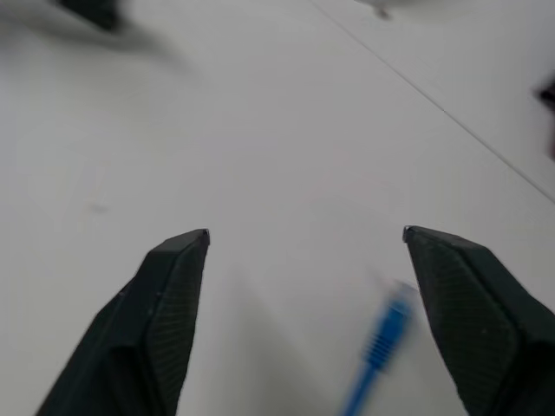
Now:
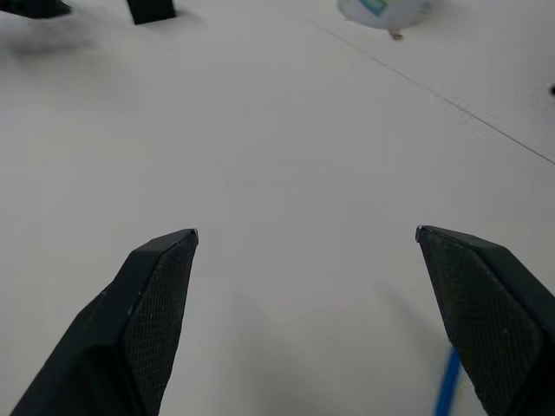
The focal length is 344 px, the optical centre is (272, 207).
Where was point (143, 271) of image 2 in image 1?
on the gripper
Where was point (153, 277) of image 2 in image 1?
on the gripper
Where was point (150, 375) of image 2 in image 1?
on the gripper
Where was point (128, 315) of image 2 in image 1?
on the gripper
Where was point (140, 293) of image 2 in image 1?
on the gripper
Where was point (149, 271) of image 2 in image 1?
on the gripper
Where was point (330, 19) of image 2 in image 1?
out of view
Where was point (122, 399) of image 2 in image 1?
on the gripper
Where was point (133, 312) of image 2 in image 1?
on the gripper
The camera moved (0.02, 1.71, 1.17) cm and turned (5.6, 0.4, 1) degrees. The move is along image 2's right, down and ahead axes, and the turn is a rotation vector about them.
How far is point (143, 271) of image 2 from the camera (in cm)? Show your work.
Match in image 1: it moves with the camera, so can't triangulate
Depth by eye: about 7.0 cm
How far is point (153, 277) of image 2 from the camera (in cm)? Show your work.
Match in image 1: it moves with the camera, so can't triangulate
Depth by eye: about 6.9 cm
